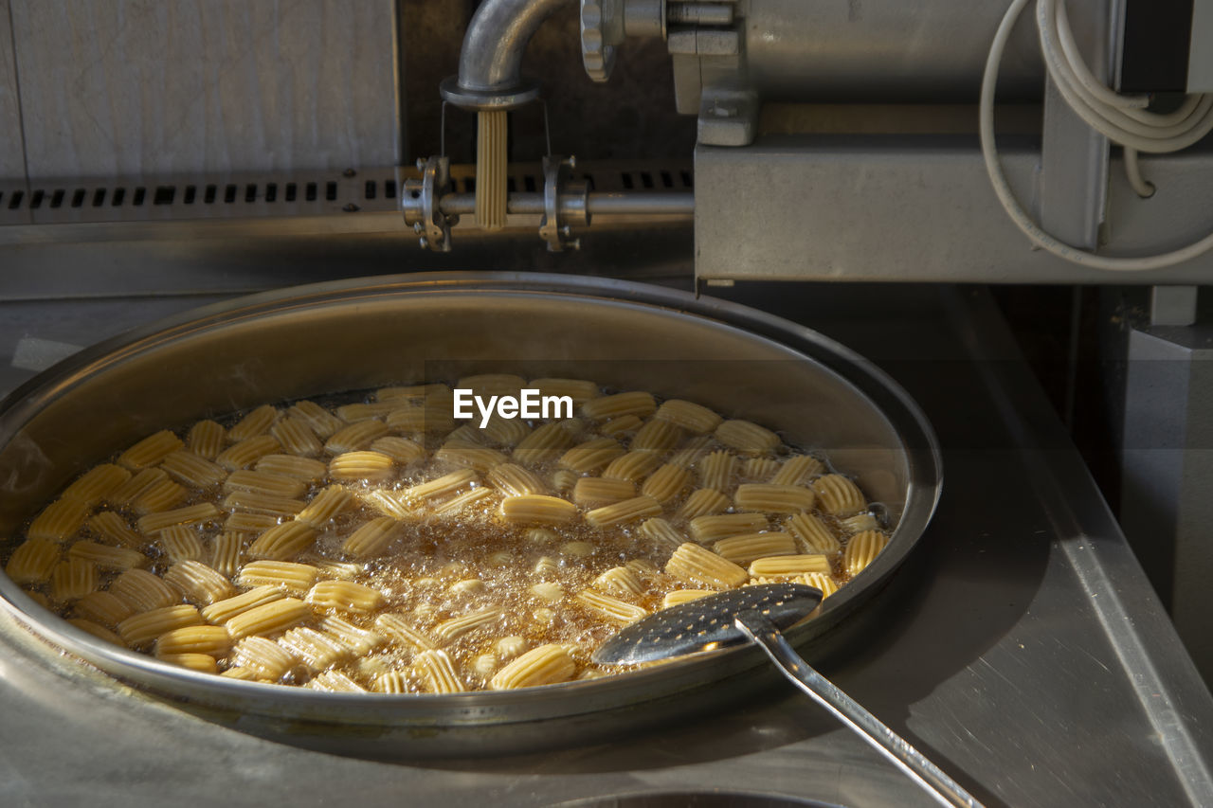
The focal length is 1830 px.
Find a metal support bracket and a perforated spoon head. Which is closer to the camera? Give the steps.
Metal support bracket: at (428, 204), depth ≈ 138.0 cm
Perforated spoon head: at (707, 622), depth ≈ 112.9 cm
Compare the depths: 112.9 < 138.0
Closer to the camera: perforated spoon head
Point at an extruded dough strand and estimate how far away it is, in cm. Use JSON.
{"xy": [536, 669], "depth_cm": 117.1}
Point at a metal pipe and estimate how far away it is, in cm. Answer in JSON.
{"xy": [592, 203], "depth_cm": 139.6}
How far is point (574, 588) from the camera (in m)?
1.278
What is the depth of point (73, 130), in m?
1.607
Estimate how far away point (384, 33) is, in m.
1.589
